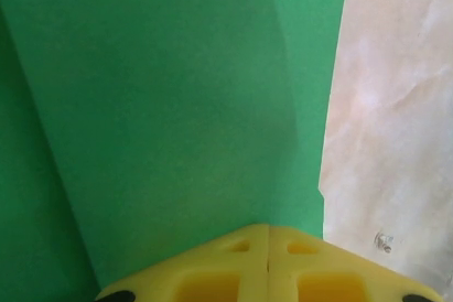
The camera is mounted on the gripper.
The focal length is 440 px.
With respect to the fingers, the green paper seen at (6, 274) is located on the left.
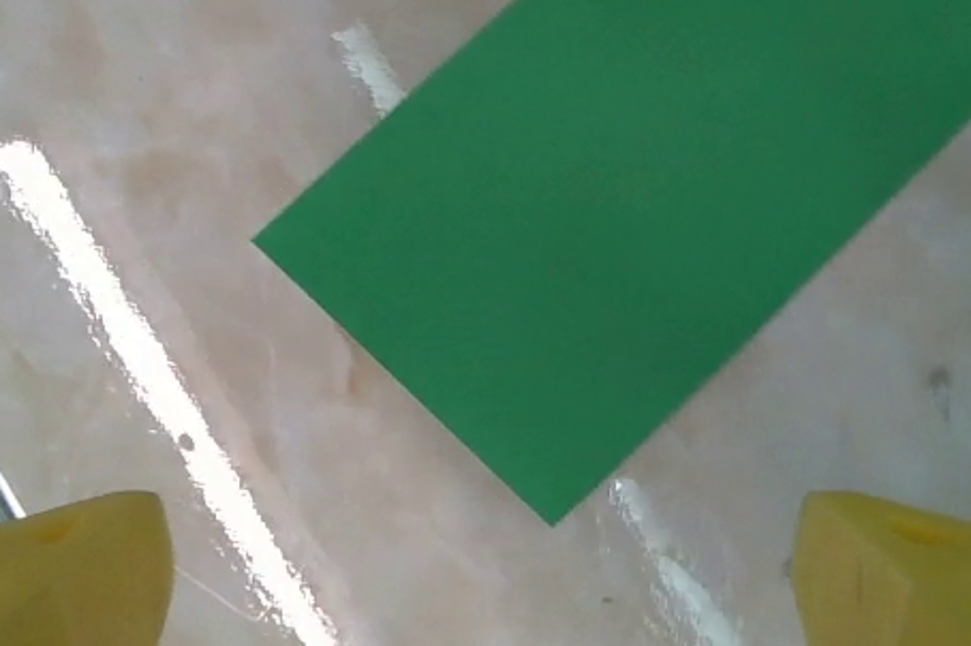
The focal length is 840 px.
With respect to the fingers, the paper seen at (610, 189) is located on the right.
